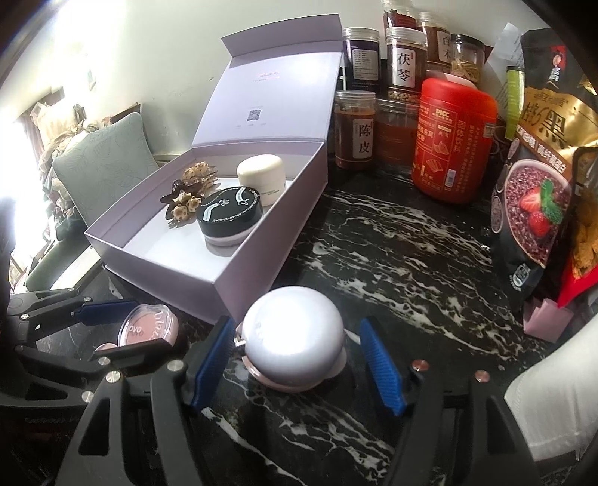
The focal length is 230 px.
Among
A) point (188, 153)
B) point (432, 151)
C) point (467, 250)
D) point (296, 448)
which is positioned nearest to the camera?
point (296, 448)

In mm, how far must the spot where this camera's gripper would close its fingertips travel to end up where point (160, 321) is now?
98

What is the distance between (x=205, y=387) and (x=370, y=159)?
0.337 metres

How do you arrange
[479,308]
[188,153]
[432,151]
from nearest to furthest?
[479,308] < [432,151] < [188,153]

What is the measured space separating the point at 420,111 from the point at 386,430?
1.042 ft

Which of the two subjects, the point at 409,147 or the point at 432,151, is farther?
the point at 409,147

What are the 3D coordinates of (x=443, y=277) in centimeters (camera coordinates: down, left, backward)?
(1.6, -12.9, -17.2)

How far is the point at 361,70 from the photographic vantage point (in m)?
0.248

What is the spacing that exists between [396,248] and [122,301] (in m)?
0.245

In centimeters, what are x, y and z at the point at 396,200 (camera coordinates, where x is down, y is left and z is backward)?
(-7.1, -12.1, -25.7)

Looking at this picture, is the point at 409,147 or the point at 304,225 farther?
the point at 409,147

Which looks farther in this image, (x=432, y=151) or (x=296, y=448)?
(x=432, y=151)

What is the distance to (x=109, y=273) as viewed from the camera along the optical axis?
0.710 ft

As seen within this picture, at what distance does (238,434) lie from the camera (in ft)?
0.348

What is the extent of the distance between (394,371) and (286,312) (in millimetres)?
54

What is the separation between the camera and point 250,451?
0.322 feet

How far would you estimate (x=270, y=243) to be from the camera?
0.552ft

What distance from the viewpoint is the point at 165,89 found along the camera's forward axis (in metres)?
0.624

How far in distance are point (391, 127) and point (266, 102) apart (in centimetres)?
18.3

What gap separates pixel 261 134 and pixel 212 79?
1.628ft

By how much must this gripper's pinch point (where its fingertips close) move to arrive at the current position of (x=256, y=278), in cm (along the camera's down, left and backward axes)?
(-2.3, 2.9, -3.0)

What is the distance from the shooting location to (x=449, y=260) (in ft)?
0.602

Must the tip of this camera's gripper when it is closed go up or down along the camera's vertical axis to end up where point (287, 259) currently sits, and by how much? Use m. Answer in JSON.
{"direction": "up", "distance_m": 0.036}

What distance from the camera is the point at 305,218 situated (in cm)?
23.7

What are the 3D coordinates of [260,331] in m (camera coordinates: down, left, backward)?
(0.032, 0.016, -0.098)

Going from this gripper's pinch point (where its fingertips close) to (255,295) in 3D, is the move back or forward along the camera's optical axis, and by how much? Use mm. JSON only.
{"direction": "forward", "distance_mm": 33}

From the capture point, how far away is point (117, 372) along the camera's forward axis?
0.201 feet
